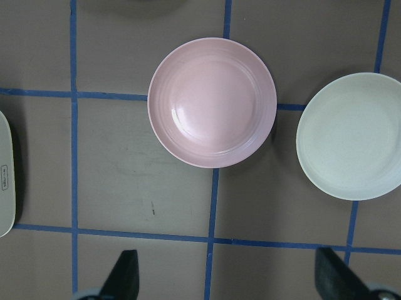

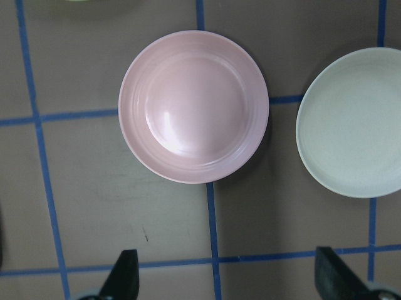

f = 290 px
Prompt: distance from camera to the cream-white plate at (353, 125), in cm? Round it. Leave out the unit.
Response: 40

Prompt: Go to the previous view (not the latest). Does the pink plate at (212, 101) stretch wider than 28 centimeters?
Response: nope

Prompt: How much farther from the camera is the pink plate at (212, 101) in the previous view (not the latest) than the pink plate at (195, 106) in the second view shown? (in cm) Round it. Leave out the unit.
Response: 7

